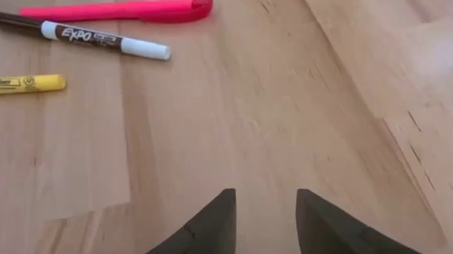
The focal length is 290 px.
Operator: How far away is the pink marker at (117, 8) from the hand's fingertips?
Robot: about 7.1 inches
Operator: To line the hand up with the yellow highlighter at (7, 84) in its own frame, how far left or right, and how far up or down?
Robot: left by 5.9 inches, then up by 1.3 inches
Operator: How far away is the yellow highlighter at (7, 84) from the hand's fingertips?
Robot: about 6.8 inches
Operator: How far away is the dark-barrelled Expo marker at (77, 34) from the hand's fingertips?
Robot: about 6.8 inches
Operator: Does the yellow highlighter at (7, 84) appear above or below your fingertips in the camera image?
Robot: above
